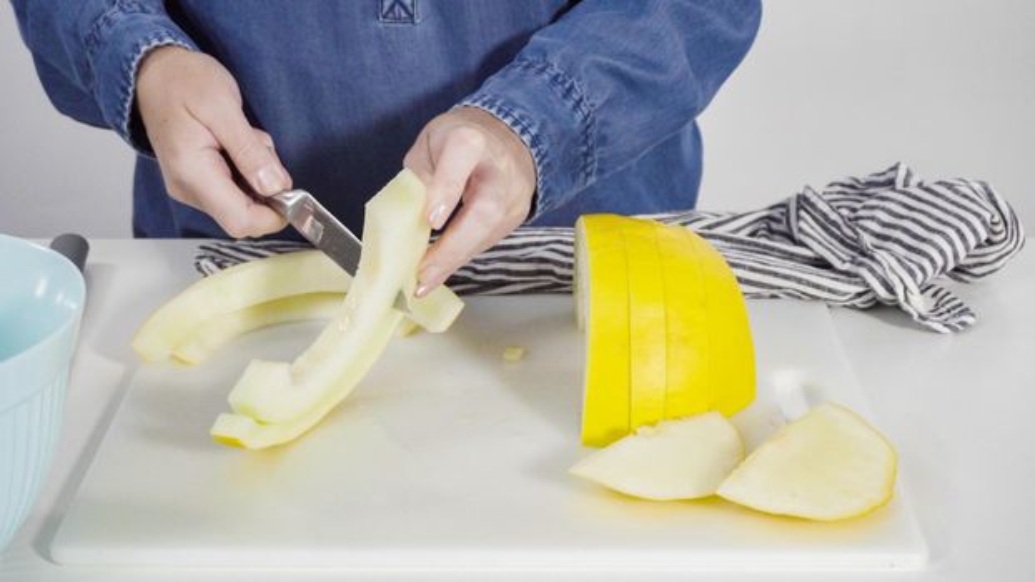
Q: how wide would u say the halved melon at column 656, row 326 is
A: That'd be about 0.12 m.
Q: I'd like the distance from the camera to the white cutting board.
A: 1.31 m or so.
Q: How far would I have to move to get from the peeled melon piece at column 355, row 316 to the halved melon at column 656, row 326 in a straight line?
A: Estimated: 0.18 m.
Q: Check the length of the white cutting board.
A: Estimated 0.47 m.
